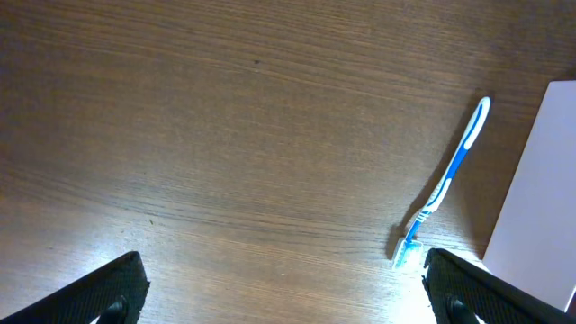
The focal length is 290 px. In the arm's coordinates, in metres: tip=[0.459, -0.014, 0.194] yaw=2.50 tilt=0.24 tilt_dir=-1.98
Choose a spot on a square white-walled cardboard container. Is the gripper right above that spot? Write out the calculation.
Square white-walled cardboard container: pixel (531, 252)
Going straight down, the gripper lands at: (299, 152)
Gap right in the image ≈ 0.194 m
Gap up in the image ≈ -0.068 m
Image right, in the arm's axes = (cos(yaw), sin(yaw)) = (cos(2.50), sin(2.50)) = (-0.801, 0.598)
Image up, in the arm's axes = (-sin(yaw), cos(yaw)) = (-0.598, -0.801)
Move = gap right · image right + gap up · image up = 0.194 · (-0.801, 0.598) + (-0.068) · (-0.598, -0.801) = (-0.115, 0.170) m
Target = tip + move = (0.459, -0.014) + (-0.115, 0.170) = (0.344, 0.156) m
Length of the move = √((-0.115)² + 0.170²) = 0.205 m
Lined up (within 0.02 m)? 0.205 ≥ 0.02, so no
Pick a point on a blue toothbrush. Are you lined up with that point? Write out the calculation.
Blue toothbrush: pixel (409, 250)
Going straight down, the gripper lands at: (299, 152)
Gap right in the image ≈ 0.116 m
Gap up in the image ≈ -0.098 m
Image right, in the arm's axes = (cos(yaw), sin(yaw)) = (cos(2.50), sin(2.50)) = (-0.801, 0.598)
Image up, in the arm's axes = (-sin(yaw), cos(yaw)) = (-0.598, -0.801)
Move = gap right · image right + gap up · image up = 0.116 · (-0.801, 0.598) + (-0.098) · (-0.598, -0.801) = (-0.034, 0.148) m
Target = tip + move = (0.459, -0.014) + (-0.034, 0.148) = (0.425, 0.134) m
Length of the move = √((-0.034)² + 0.148²) = 0.152 m
Lined up (within 0.02 m)? 0.152 ≥ 0.02, so no
